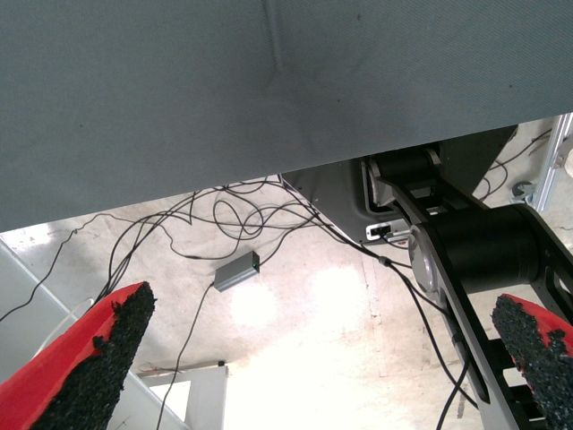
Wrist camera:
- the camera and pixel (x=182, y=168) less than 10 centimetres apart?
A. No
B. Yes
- A
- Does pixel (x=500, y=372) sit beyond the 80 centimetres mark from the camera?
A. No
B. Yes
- A
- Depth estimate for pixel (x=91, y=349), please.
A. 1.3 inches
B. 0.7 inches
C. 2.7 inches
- C
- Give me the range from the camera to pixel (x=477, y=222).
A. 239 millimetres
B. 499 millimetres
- B
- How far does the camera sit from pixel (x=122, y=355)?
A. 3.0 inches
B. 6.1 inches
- A
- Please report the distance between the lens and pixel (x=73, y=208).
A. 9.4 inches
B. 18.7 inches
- A
